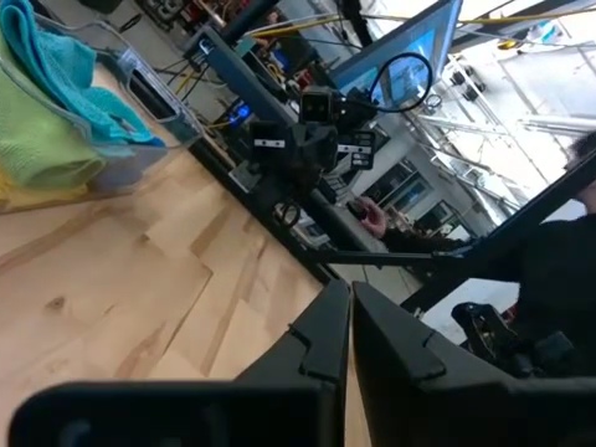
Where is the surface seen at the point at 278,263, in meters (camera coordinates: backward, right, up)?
(-0.484, -0.022, -0.048)

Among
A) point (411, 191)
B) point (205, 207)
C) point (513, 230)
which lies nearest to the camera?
point (205, 207)

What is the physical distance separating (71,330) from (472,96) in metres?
4.108

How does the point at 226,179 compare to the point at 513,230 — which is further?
the point at 513,230

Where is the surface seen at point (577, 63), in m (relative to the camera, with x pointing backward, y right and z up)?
(-3.063, 2.205, 1.257)

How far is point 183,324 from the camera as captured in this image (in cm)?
29.8

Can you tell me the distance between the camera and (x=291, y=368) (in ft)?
0.200

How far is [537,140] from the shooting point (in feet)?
11.705

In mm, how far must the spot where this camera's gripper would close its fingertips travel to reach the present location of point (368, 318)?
27

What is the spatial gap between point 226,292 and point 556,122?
13.056ft

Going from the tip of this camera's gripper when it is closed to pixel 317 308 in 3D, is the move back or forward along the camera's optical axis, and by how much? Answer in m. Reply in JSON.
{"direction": "back", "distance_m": 0.024}

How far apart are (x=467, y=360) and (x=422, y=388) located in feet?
0.039

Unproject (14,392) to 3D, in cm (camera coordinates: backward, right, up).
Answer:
(-18.6, -13.0, -7.8)

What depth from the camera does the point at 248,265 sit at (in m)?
0.426

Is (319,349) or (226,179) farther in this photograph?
(226,179)

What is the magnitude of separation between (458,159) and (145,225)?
12.308ft

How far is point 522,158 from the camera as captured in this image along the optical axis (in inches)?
142.87

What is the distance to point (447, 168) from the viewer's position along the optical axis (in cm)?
368.3

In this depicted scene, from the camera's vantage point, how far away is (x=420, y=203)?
11.661ft

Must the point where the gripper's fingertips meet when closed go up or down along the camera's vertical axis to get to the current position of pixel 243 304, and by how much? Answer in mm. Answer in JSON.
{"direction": "down", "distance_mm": 55}

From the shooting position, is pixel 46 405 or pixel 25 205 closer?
pixel 46 405

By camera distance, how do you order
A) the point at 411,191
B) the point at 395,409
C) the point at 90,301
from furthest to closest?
the point at 411,191 > the point at 90,301 > the point at 395,409

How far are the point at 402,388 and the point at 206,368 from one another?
0.826 feet

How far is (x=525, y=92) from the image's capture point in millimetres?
3548

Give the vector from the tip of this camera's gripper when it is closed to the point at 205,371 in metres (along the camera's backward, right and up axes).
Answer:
(-0.175, -0.079, -0.084)

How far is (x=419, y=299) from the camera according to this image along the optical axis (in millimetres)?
787

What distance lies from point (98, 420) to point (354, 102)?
53.8 cm
